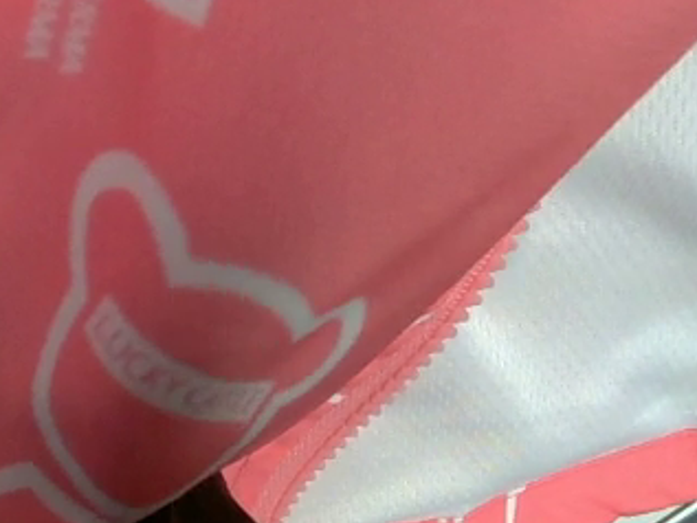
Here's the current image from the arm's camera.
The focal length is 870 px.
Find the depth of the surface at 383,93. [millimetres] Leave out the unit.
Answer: 80
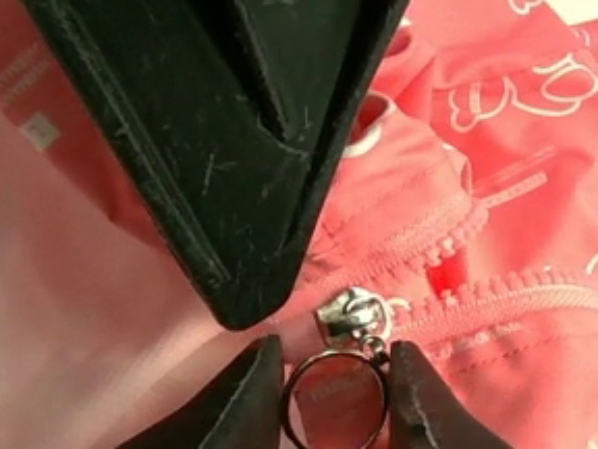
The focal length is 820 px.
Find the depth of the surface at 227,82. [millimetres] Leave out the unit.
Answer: 117
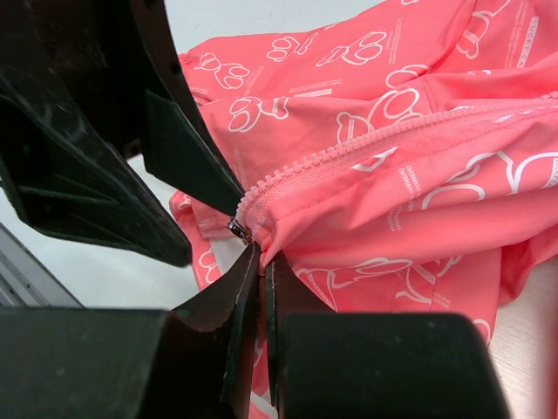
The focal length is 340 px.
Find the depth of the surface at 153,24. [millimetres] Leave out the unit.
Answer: 163
